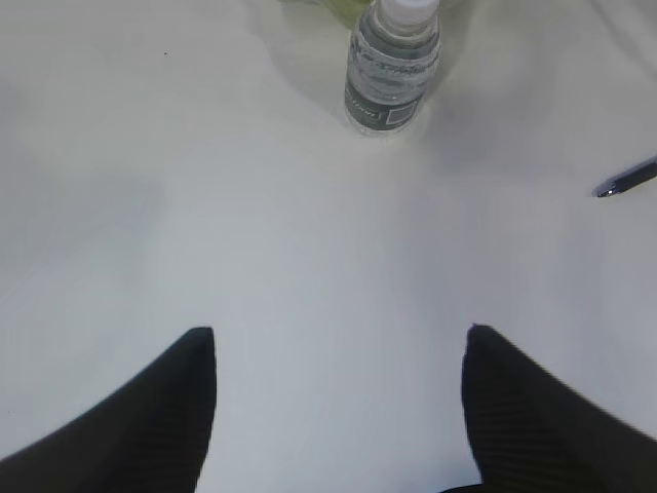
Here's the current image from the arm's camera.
Moving your eyes downward from the top of the picture, which do you hit first: the black pen at (610, 189) or the bottle cap at (414, 15)?
a) the bottle cap
b) the black pen
a)
In the camera image, which one lacks the other on its right side: the bottle cap at (414, 15) or the black pen at (610, 189)?
a) the bottle cap
b) the black pen
b)
For which would a laser rangefinder at the camera measure a shorter light flight time: the black pen at (610, 189) or the bottle cap at (414, 15)?
a) the bottle cap
b) the black pen
a)
Which way, left or right, should the view swing so the shot moves off the black pen at (610, 189) and onto the bottle cap at (414, 15)?
a) left
b) right
a)
